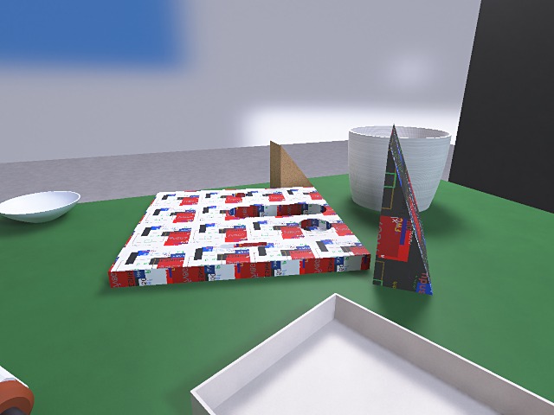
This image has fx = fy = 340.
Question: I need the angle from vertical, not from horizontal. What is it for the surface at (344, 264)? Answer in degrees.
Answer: 0

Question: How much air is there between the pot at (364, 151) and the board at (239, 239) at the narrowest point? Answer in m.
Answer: 0.045

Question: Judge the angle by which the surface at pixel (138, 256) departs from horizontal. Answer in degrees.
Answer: 0

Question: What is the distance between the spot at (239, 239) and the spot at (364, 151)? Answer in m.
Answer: 0.193

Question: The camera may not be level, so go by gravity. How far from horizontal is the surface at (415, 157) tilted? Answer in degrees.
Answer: 87

